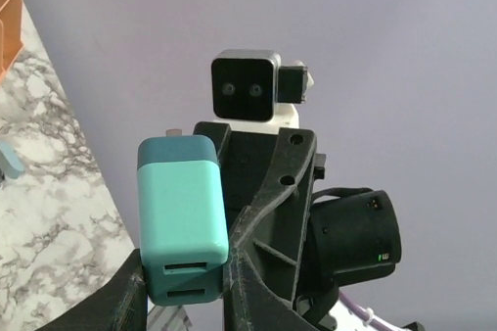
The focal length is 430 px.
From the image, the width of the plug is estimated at 0.025 metres.
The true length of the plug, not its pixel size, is 0.055 metres.
